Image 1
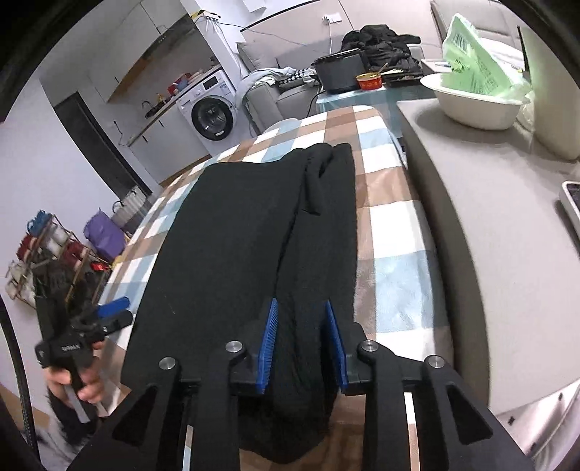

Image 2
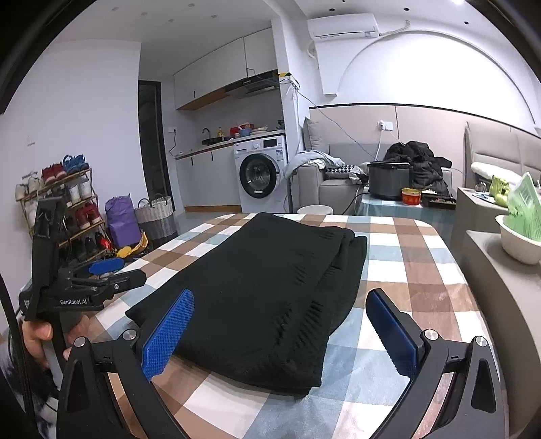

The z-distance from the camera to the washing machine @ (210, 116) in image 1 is 1.90 metres.
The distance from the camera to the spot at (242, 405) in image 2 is 0.14 metres.
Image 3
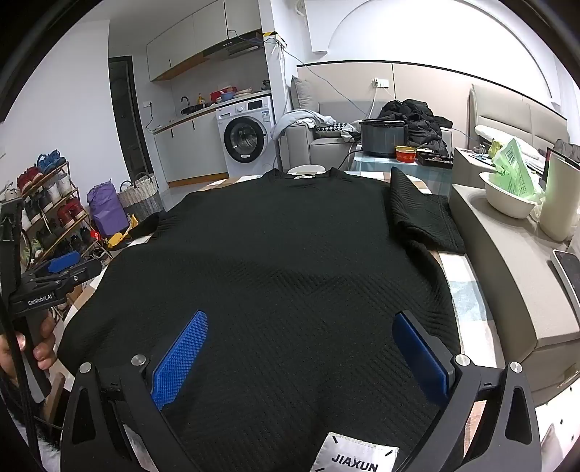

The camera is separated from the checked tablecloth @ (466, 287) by 0.22 metres.
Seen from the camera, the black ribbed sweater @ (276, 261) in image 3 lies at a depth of 0.30 metres.
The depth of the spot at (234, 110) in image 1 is 1.77 metres.
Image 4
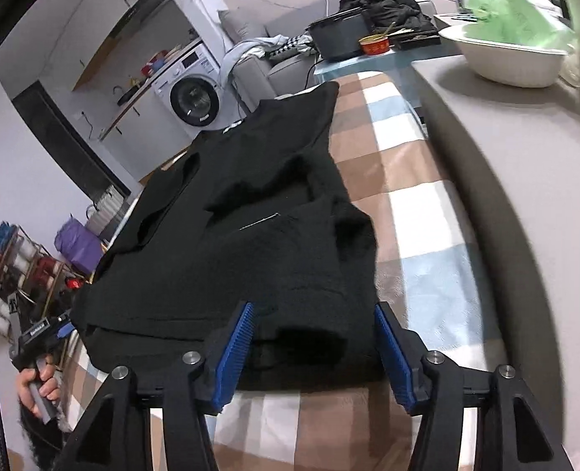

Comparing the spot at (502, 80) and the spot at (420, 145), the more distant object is the spot at (420, 145).
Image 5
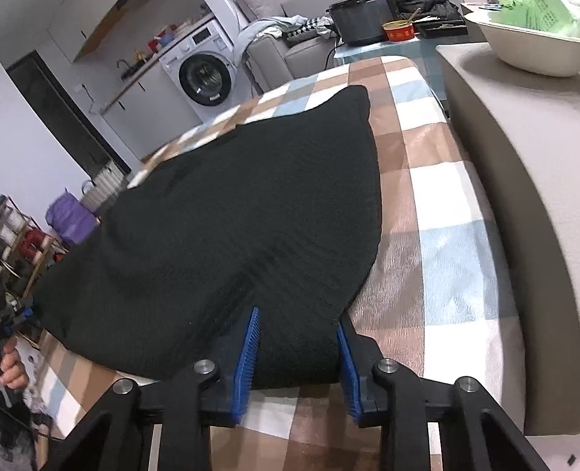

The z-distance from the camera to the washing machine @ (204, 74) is 1.97 metres.
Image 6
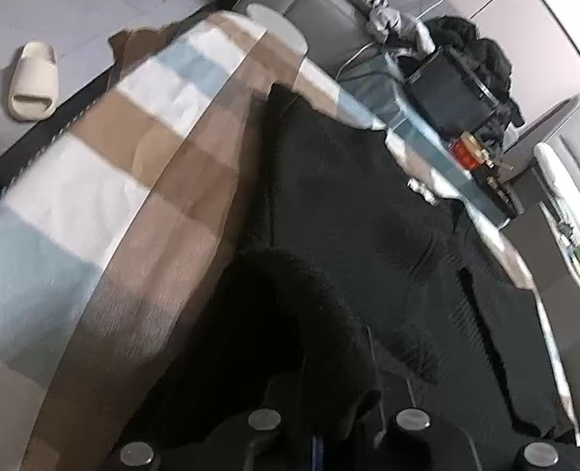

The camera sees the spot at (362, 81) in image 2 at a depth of 1.98 metres.
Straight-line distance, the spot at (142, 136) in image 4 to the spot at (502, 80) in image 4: 3.04 metres.
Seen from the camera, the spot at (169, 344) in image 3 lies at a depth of 0.08 metres.
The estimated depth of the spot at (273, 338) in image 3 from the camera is 0.20 metres.
